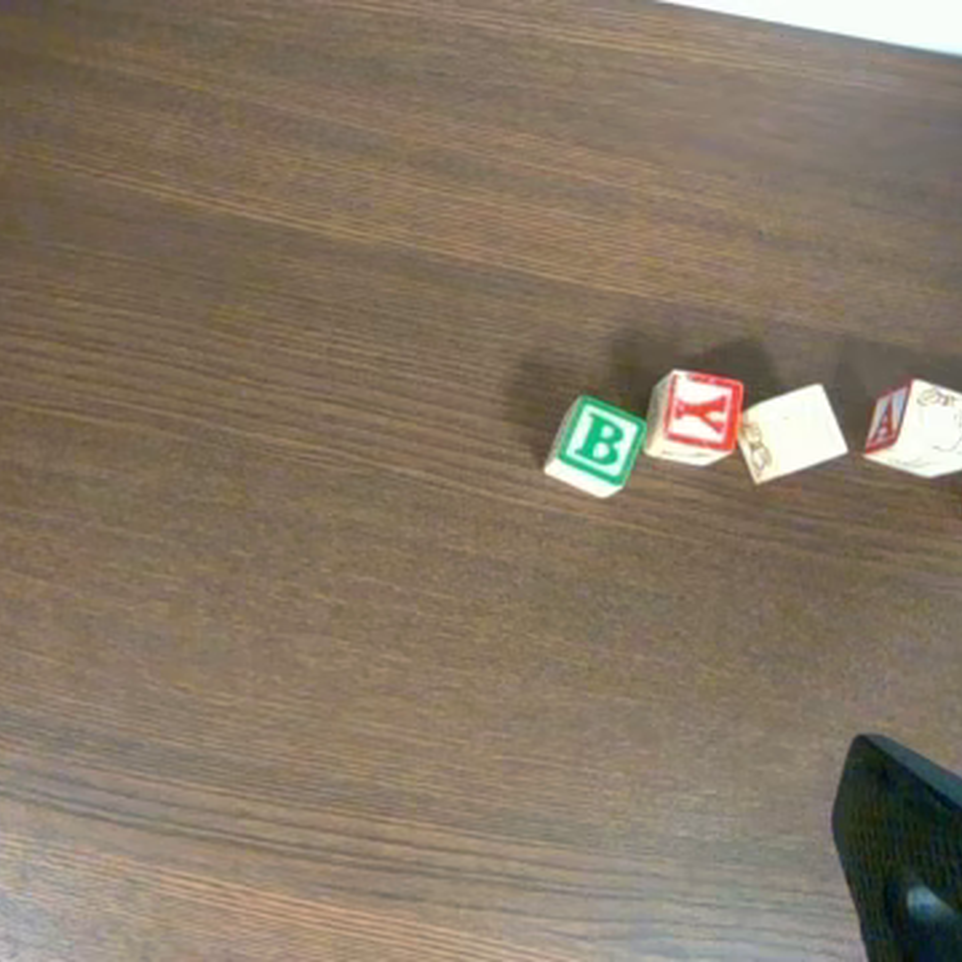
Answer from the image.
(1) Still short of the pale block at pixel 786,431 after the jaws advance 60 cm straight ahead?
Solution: No
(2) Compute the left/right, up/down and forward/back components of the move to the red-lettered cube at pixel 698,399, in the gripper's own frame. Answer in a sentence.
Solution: Move the gripper 11.4 cm right, 5.2 cm down and 26.1 cm forward.
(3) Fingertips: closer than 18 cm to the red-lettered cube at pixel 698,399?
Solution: No
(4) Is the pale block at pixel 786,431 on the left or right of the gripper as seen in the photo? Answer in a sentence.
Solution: For the pale block at pixel 786,431, it's right.
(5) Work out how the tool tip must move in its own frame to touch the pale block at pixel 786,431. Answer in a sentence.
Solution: Using the gripper's own axes, the move from the fingertips to the pale block at pixel 786,431 is 14.9 cm right, 6.3 cm down and 25.4 cm forward.
